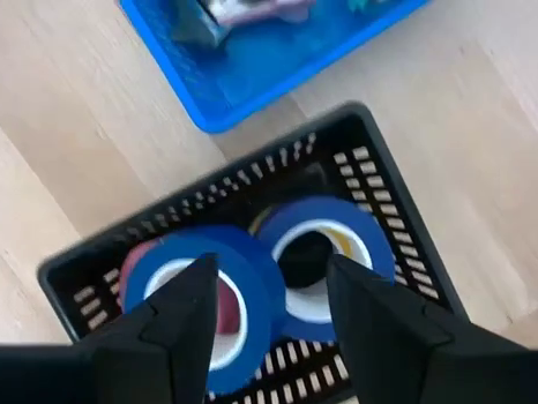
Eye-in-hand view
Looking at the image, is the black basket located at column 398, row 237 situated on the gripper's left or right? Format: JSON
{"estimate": "right"}
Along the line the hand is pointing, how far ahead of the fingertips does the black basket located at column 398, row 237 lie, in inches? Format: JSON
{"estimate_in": 2.3}
